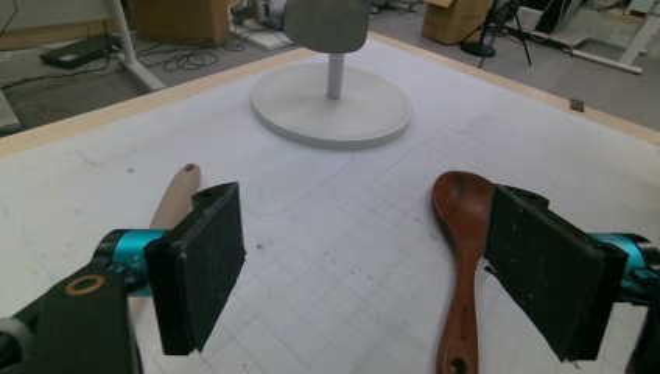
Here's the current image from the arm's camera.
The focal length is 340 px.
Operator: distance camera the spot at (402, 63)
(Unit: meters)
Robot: 0.590m
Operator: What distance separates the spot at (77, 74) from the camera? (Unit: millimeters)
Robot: 1674mm
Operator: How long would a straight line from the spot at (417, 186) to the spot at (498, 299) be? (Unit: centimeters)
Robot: 12.9cm
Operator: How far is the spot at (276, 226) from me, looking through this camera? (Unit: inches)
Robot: 11.1in
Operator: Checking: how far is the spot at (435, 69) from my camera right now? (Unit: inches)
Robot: 22.8in
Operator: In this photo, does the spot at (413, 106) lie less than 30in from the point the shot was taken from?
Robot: yes
